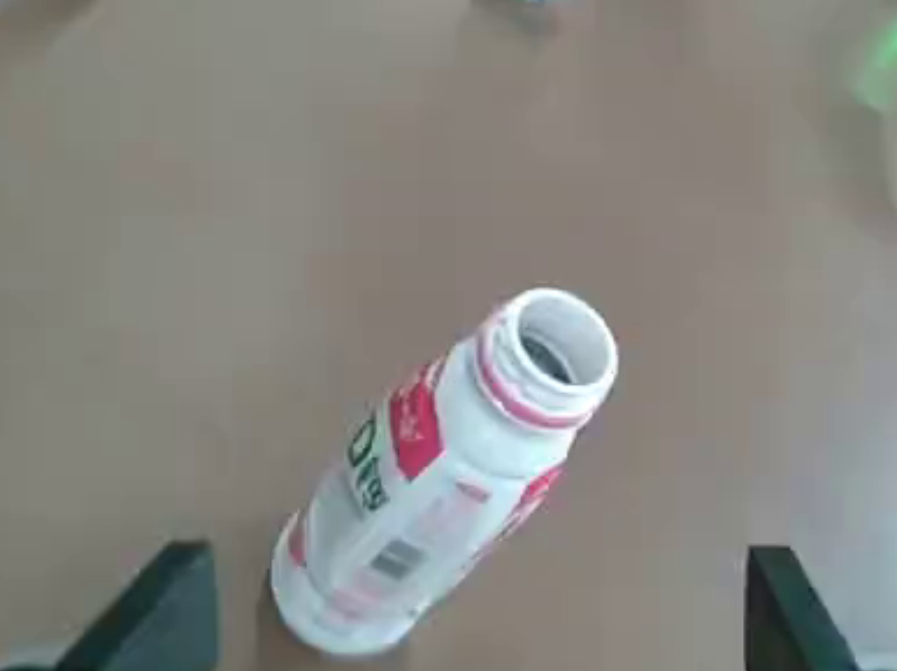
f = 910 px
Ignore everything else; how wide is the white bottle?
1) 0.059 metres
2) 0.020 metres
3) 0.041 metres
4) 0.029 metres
1

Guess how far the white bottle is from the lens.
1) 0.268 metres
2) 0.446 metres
1

